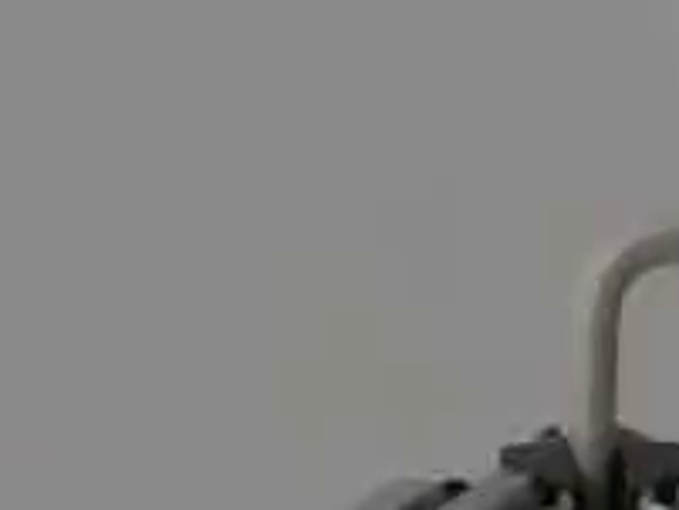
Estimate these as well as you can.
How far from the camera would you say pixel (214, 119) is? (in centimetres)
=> About 53.0 cm.
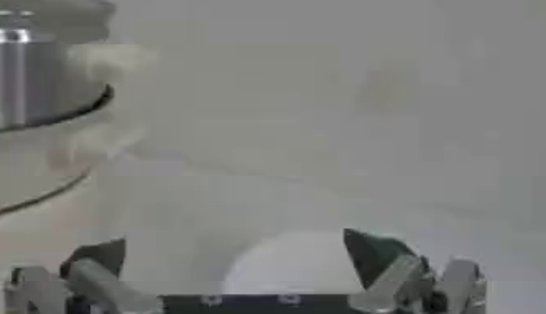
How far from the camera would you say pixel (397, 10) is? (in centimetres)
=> About 67.3 cm.
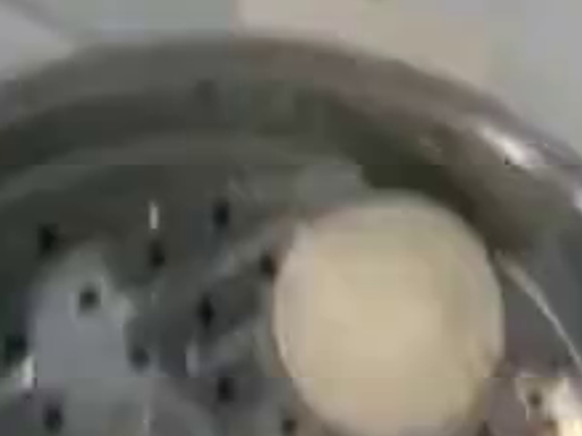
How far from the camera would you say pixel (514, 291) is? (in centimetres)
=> About 28.0 cm.
